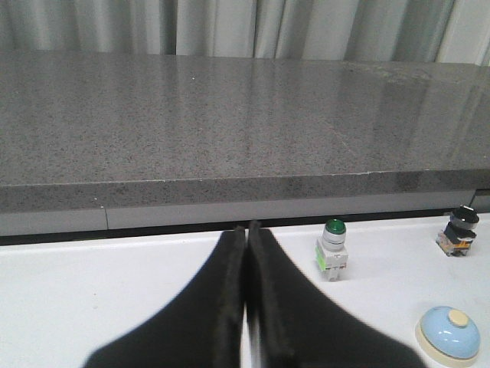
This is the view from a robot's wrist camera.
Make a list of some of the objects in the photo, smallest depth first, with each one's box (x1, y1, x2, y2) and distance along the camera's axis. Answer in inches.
- light blue round object: [420, 306, 480, 359], 15.4 in
- small bottle with green cap: [315, 219, 348, 281], 18.4 in

